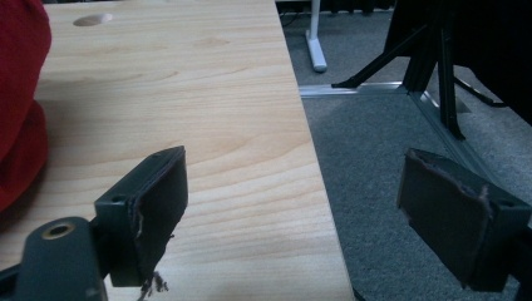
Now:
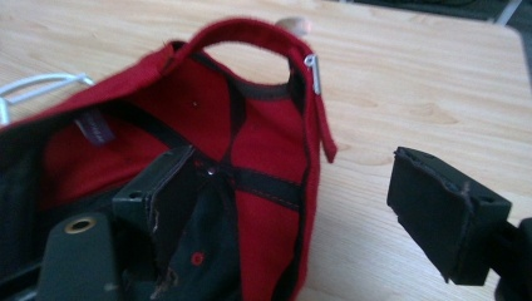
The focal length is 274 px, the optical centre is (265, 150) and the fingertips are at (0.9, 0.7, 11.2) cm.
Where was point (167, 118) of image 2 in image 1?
out of view
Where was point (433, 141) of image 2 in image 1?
[210, 55]
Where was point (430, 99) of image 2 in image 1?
[210, 35]
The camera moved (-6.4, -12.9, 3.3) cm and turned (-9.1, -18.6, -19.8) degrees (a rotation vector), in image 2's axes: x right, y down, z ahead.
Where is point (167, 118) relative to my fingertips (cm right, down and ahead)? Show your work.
In image 1: out of view, so can't triangulate
Depth by eye ≈ 20.7 cm
Right of the camera = (x - centre x) · depth / focal length = (167 - 265) · 20.7 / 274 = -7.4 cm
Down from the camera = (y - centre y) · depth / focal length = (118 - 150) · 20.7 / 274 = -2.4 cm
From the fingertips = (right, down, depth) - fingertips = (-7.4, -2.4, 20.7) - (0.9, 0.7, 11.2) = (-8.3, -3.1, 9.5) cm
Between the fingers? no
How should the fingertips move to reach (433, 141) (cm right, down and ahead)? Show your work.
In image 1: (210, 55)
Lens distortion: small
With the camera's turn undone = (210, 55) rotated by (9.1, 18.6, 19.8) degrees = (344, 4)
Shift in y = 4 - 141 = -137 px
Pixels from centre = 4 - 150 = -146 px
Depth = (focal length · move down - pixels from centre · move ahead) / shift = (274 · (-12.9) - (-146) · 3.3) / (-137) = (-3534.6 - (-481.8)) / (-137) = -3052.8 / (-137) = 22.3 cm
Right of the camera = (x - centre x) · depth / focal length = (433 - 265) · 22.3 / 274 = 13.7 cm
Down from the camera = (y - centre y) · depth / focal length = (141 - 150) · 22.3 / 274 = -0.7 cm
From the fingertips = (right, down, depth) - fingertips = (13.7, -0.7, 22.3) - (0.9, 0.7, 11.2) = (12.8, -1.4, 11.1) cm
Between the fingers? no
